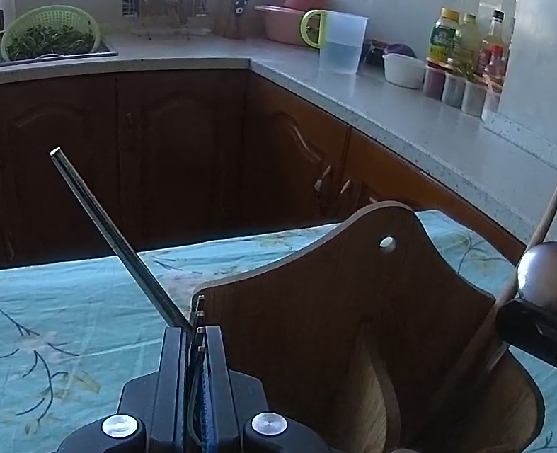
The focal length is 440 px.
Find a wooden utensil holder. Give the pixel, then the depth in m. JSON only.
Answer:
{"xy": [333, 311], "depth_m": 0.173}

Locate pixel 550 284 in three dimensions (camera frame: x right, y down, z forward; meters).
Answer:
(0.122, 0.024, 0.163)

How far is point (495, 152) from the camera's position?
71.7 cm

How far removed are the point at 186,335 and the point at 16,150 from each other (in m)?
1.059

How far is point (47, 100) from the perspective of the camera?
922mm

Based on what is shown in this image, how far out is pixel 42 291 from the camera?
1.086 feet

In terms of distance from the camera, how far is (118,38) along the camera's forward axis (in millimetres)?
1207

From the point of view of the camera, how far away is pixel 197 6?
131.5cm

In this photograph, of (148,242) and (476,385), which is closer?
(476,385)

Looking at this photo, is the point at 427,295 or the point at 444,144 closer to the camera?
the point at 427,295

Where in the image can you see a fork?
(114,240)

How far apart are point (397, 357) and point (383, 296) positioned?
0.111 ft

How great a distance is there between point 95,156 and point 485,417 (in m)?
1.092

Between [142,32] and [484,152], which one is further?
[142,32]

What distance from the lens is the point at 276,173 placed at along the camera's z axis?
1.085 metres

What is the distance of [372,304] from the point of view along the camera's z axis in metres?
0.174

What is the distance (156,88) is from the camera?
1.044 meters

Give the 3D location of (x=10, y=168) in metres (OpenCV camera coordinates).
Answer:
(-0.678, -0.152, 0.956)

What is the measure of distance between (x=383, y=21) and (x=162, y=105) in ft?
2.764

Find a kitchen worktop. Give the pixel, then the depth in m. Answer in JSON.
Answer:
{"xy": [397, 91], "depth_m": 1.008}
